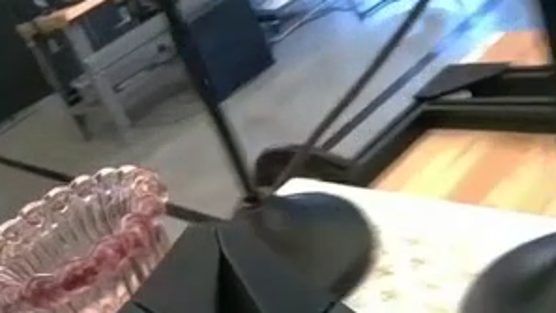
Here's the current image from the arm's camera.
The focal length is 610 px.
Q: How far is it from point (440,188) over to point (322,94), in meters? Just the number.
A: 2.77
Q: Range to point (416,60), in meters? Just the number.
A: 3.17
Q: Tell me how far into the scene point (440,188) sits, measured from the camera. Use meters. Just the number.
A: 0.50
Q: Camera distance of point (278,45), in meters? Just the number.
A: 4.31
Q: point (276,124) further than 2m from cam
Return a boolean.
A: true
